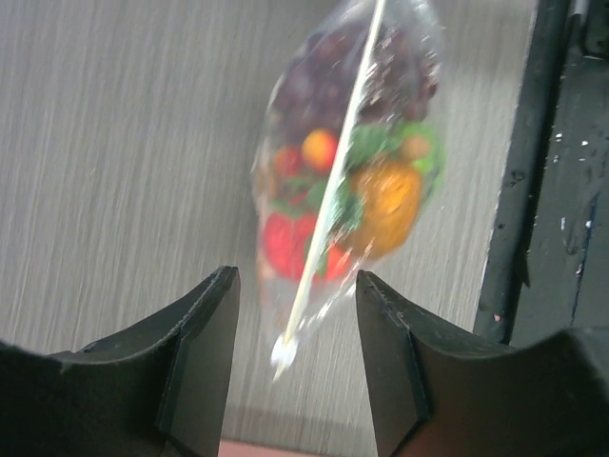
Looking at the spot at x=417, y=104 and the spot at x=263, y=69, the one further back is the spot at x=263, y=69.
The distance from the spot at x=417, y=104 to the spot at x=416, y=394 is 22 centimeters.
The direct distance between the spot at x=28, y=325 and the spot at x=379, y=163 works out to 41 centimeters.
From where the picture was taken, the spot at x=28, y=325 is about 40 centimeters away.
Of the spot at x=416, y=394 and the spot at x=435, y=121, the camera is farther from the spot at x=435, y=121.
From the lens, the spot at x=244, y=299 is about 40 centimeters away.
